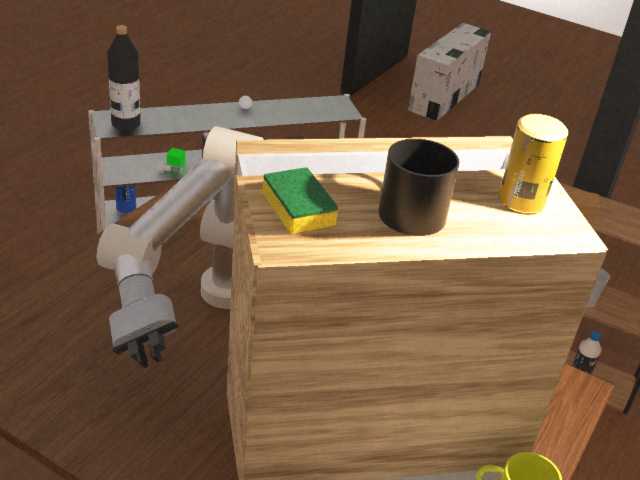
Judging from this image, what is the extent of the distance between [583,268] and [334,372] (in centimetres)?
35.8

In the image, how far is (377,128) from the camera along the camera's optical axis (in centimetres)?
415.2

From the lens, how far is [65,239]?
3.233m

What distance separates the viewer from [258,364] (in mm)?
1115

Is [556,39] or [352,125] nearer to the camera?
[352,125]

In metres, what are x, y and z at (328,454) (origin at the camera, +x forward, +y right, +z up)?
(1.258, 0.013, -0.317)

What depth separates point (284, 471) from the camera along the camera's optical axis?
126.3 centimetres

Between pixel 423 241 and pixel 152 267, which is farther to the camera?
pixel 152 267

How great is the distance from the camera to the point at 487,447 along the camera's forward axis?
1.322m

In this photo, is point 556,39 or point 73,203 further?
point 556,39

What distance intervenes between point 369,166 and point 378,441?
1.366 feet

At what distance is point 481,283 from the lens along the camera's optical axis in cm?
110.2

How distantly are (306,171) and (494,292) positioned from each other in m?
0.295

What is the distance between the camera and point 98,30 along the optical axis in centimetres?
473.8

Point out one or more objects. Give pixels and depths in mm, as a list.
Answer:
- sponge [299, 200]: 1082 mm

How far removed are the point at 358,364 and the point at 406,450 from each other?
0.218 m

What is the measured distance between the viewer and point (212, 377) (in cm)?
146.0

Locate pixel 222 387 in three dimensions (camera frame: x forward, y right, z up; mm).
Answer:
(1444, -165, -250)
